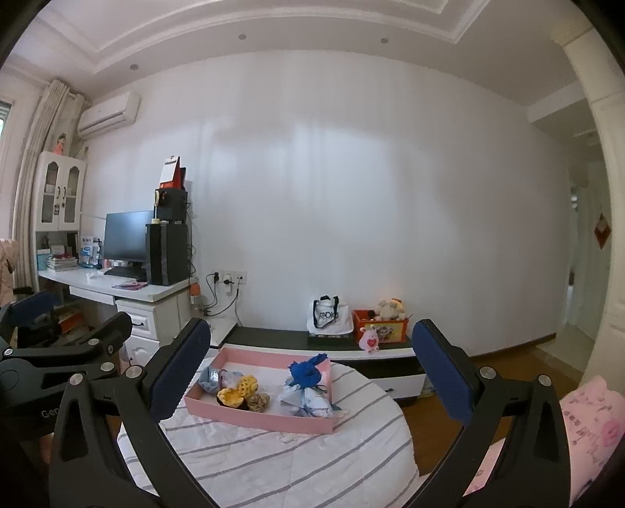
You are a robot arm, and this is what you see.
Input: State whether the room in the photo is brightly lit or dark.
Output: brightly lit
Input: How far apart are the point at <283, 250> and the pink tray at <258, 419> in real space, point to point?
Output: Approximately 1.34 m.
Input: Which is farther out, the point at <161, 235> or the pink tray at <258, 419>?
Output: That would be the point at <161, 235>.
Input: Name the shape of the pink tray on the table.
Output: rectangular
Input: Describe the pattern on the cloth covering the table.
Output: dark stripes on white
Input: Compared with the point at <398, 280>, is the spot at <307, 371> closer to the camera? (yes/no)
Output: yes
